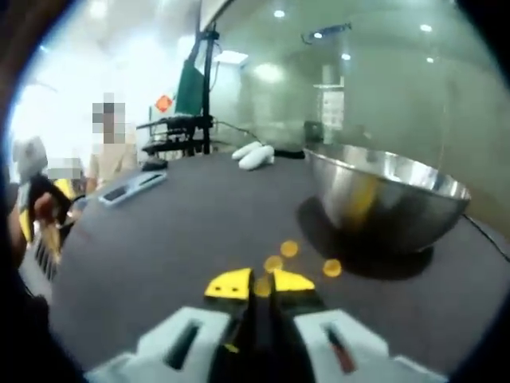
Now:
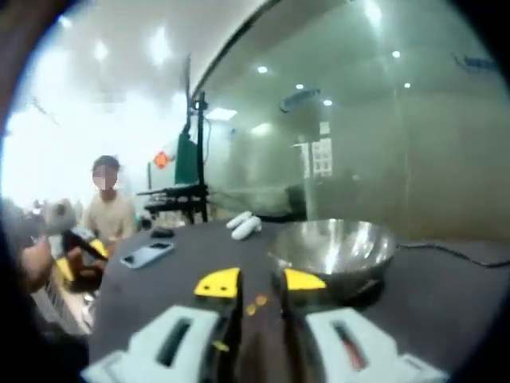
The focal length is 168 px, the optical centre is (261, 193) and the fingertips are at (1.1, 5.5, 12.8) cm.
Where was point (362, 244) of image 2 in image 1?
[417, 183]
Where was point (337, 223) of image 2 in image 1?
[384, 155]
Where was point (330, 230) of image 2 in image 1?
[379, 159]
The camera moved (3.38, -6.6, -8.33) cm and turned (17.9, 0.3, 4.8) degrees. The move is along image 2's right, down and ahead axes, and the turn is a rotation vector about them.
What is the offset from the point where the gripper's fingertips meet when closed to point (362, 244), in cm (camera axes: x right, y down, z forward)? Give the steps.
In image 1: (417, 183)
Lens distortion: too large to triangulate
Depth by eye ~ 23.9 cm
Right of the camera ~ 17.0 cm
Down from the camera ~ 8.6 cm
From the fingertips = (right, down, depth) - fingertips = (17.0, 8.6, 23.9) - (1.1, 5.5, 12.8) = (15.9, 3.1, 11.1) cm
Would closing now pinch that exact spot? no
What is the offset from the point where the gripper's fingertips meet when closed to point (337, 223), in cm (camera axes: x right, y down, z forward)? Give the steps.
In image 1: (384, 155)
Lens distortion: too large to triangulate
Depth by eye ~ 30.2 cm
Right of the camera ~ 14.8 cm
Down from the camera ~ 5.9 cm
From the fingertips = (right, down, depth) - fingertips = (14.8, 5.9, 30.2) - (1.1, 5.5, 12.8) = (13.7, 0.4, 17.4) cm
Would closing now pinch that exact spot? no
